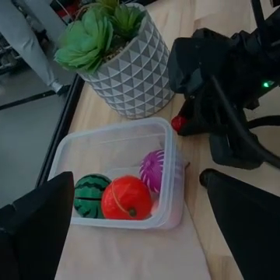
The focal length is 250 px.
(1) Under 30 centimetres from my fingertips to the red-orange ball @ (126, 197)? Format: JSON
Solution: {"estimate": true}
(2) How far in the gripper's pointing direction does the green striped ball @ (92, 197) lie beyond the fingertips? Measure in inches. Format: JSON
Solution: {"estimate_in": 7.1}
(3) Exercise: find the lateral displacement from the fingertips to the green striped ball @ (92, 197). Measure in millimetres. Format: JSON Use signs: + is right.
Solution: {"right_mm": -45}
